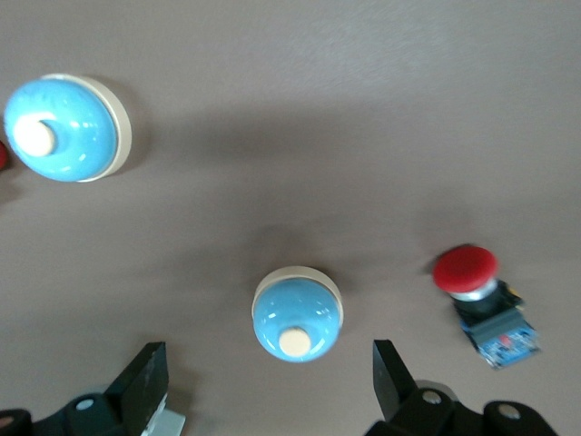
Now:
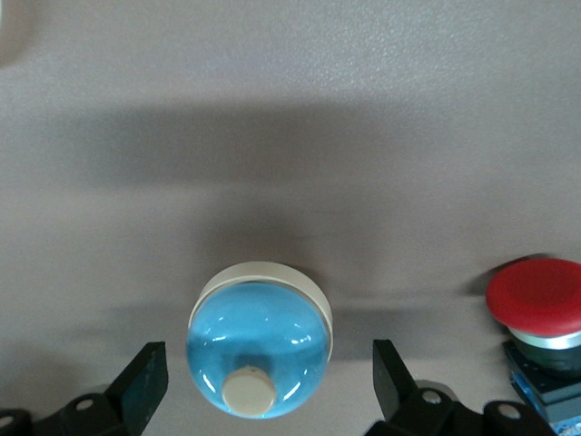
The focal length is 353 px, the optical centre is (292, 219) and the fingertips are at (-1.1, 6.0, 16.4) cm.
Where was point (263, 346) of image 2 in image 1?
[300, 316]
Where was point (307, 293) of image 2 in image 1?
[323, 283]
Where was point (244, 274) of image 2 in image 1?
[284, 275]
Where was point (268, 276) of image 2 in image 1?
[299, 275]
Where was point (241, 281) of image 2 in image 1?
[282, 279]
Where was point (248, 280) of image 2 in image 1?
[287, 278]
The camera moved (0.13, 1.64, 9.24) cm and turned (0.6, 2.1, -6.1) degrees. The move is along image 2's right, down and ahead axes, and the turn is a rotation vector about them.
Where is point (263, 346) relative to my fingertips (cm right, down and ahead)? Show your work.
Same point in image 1: (300, 316)
Lens distortion: small
Without the rotation = (300, 316) rotated by (-0.6, -2.1, 6.1) degrees = (277, 320)
Parallax in y = 320 - 346 = -26 px
Pixels from centre = 320 - 219 = 101 px
Depth = (focal length * move down - pixels from centre * move ahead) / parallax = (353 * 1.64 - 101 * 9.24) / (-26) = (578.92 - 933.24) / (-26) = -354.32 / (-26) = 13.6 cm
Right of the camera = (x - centre x) * depth / focal length = (263 - 292) * 13.6 / 353 = -1.1 cm
Down from the camera = (y - centre y) * depth / focal length = (346 - 219) * 13.6 / 353 = 4.9 cm
From the fingertips = (right, down, depth) - fingertips = (-1.1, 4.9, 13.6) - (-1.1, 6.0, 16.4) = (0.0, -1.1, -2.8) cm
Is that point where the fingertips would close? maybe
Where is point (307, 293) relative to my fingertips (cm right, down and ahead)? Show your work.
Same point in image 1: (323, 283)
Lens distortion: small
Without the rotation = (323, 283) rotated by (-0.6, -2.1, 6.1) degrees = (303, 289)
Parallax in x = 303 - 307 = -4 px, too small to triangulate
Estimated depth: about 14.5 cm
Right of the camera = (x - centre x) * depth / focal length = (307 - 292) * 14.5 / 353 = 0.6 cm
Down from the camera = (y - centre y) * depth / focal length = (293 - 219) * 14.5 / 353 = 3.0 cm
From the fingertips = (right, down, depth) - fingertips = (0.6, 3.0, 14.5) - (-1.1, 6.0, 16.4) = (1.7, -3.0, -1.9) cm
Is that point where the fingertips would close? no
